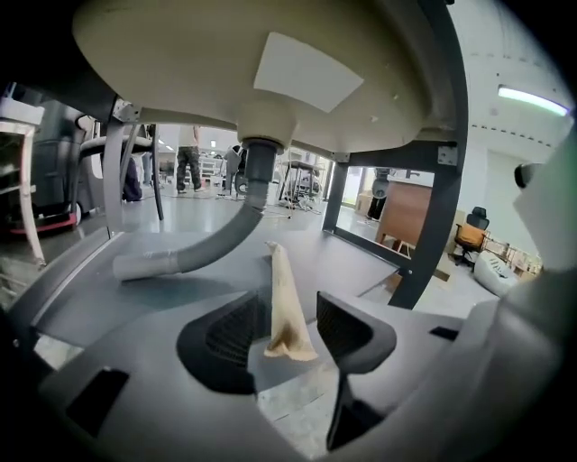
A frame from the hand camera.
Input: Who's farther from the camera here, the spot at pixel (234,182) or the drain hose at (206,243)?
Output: the spot at pixel (234,182)
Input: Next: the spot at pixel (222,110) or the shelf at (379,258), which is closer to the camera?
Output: the spot at pixel (222,110)
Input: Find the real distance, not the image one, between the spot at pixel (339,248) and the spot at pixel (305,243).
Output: about 9 centimetres
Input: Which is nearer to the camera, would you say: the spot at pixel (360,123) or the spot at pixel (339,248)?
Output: the spot at pixel (360,123)
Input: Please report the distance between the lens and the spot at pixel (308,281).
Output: about 20 centimetres
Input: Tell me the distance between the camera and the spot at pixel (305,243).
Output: about 35 centimetres
